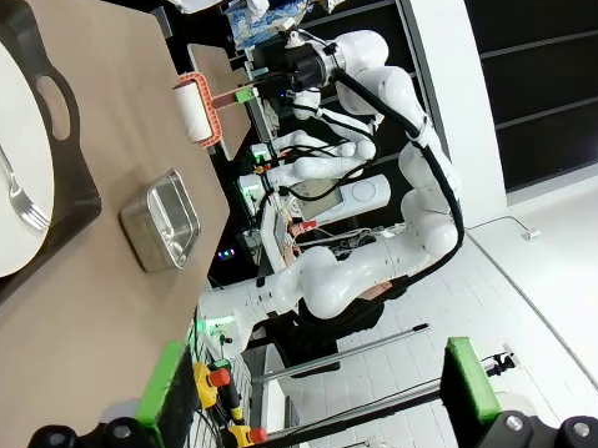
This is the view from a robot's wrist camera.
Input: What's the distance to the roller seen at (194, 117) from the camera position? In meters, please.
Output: approximately 0.76 metres
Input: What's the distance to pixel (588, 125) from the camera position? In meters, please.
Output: approximately 4.76 metres
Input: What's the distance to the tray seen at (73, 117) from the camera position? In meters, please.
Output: approximately 0.49 metres
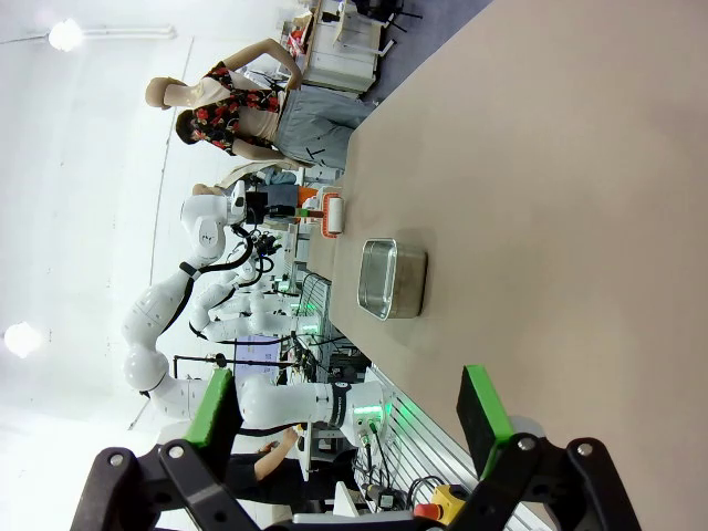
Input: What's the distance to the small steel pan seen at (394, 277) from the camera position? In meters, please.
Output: approximately 0.58 metres
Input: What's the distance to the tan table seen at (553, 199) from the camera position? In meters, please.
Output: approximately 0.35 metres
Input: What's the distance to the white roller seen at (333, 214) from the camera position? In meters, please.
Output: approximately 1.16 metres
